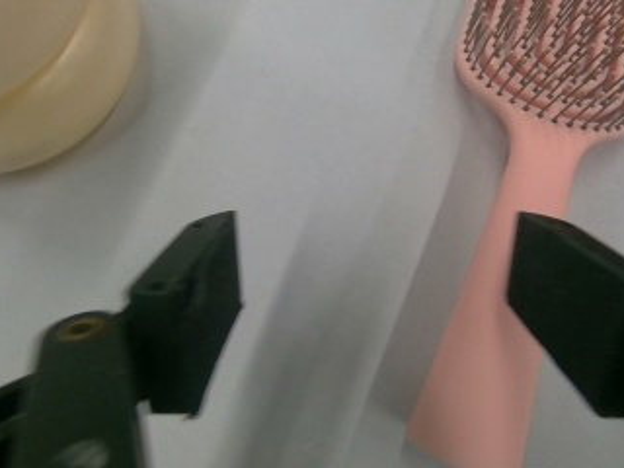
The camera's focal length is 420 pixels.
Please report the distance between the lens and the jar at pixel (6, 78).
Roughly 11.9 centimetres
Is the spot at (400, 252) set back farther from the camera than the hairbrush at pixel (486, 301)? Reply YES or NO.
YES
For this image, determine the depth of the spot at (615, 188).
Roughly 15.0 centimetres
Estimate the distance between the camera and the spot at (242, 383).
Roughly 13.9 centimetres
